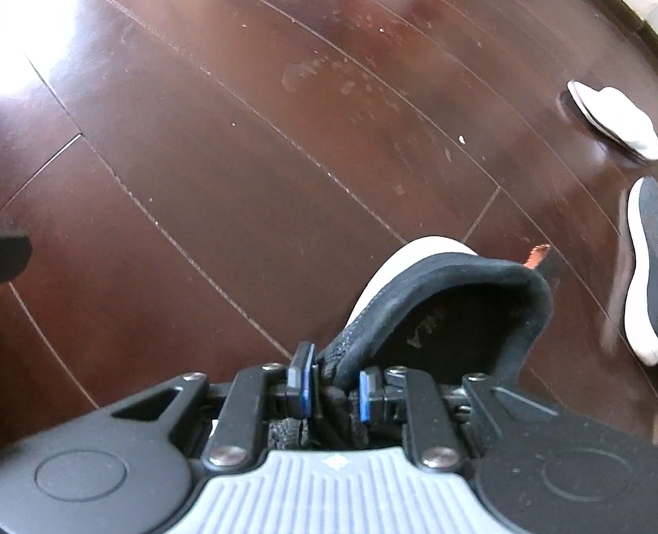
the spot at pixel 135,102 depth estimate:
0.26 m
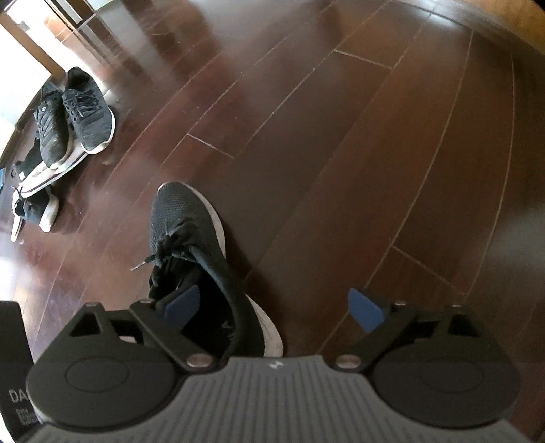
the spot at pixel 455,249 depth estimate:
0.26 m
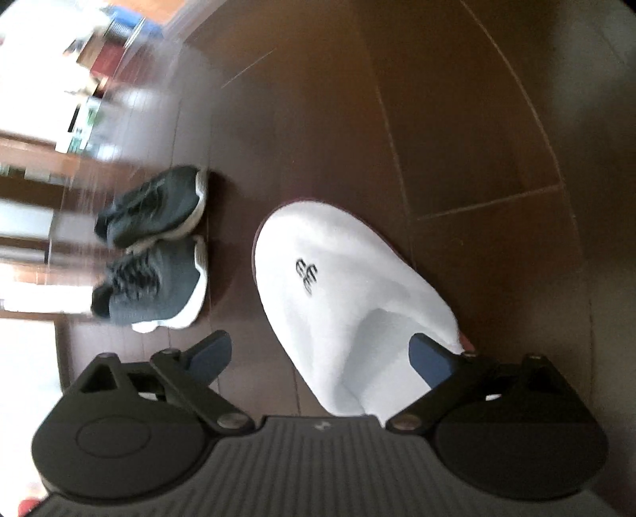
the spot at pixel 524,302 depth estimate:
0.18 m
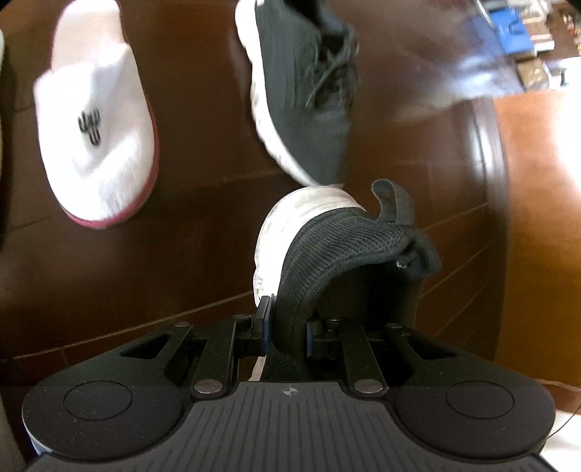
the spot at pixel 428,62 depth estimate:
0.43 m
